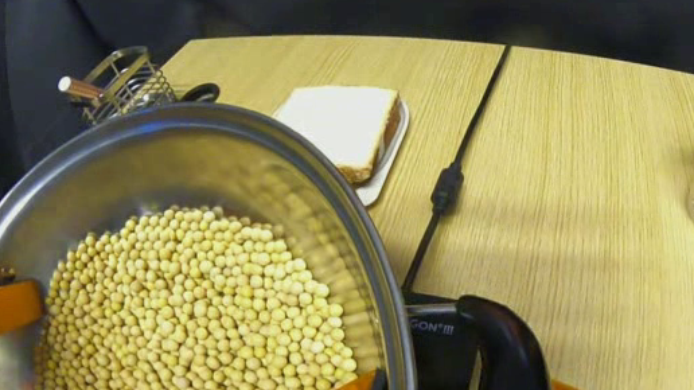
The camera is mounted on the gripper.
* **the spot at (386, 309) distance from viewpoint (millimetres):** 121
* **the spot at (605, 149) distance from viewpoint (millimetres):** 280
* **the spot at (523, 124) distance from viewpoint (millimetres):** 315
* **the spot at (685, 262) distance from viewpoint (millimetres):** 209
* **the spot at (365, 0) distance from viewpoint (millimetres):** 431
* **the spot at (459, 260) distance from viewpoint (millimetres):** 256
